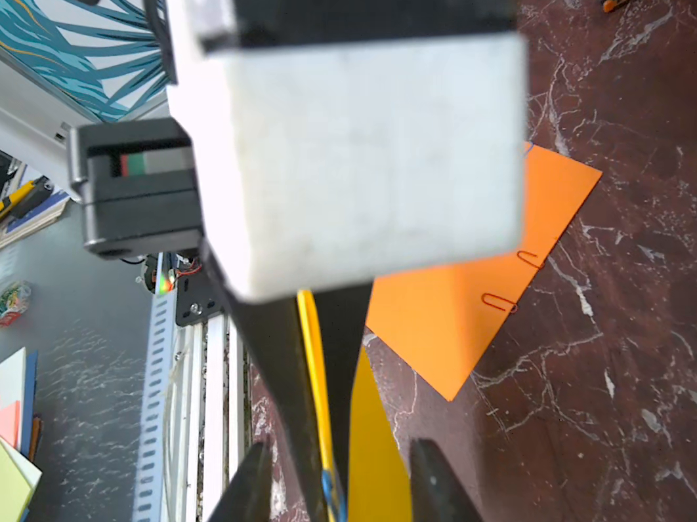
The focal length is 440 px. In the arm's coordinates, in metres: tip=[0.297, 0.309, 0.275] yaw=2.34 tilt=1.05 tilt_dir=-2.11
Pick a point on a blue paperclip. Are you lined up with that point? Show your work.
Blue paperclip: pixel (332, 492)
Spot straight below the gripper: (500, 481)
Error right in the picture ≈ -0.014 m
Error up in the picture ≈ -0.006 m
Picture right, in the arm's axes = (cos(yaw), sin(yaw)) = (cos(2.34), sin(2.34)) = (-0.696, 0.718)
Picture up, in the arm's axes = (-sin(yaw), cos(yaw)) = (-0.718, -0.696)
Move = error right · picture right + error up · picture up = -0.014 · (-0.696, 0.718) + (-0.006) · (-0.718, -0.696) = (0.014, -0.006) m
Target = tip + move = (0.297, 0.309) + (0.014, -0.006) = (0.311, 0.303) m
Distance to move = √(0.014² + (-0.006)²) = 0.015 m
Lined up (within 0.02 m)? 0.015 < 0.02, so yes
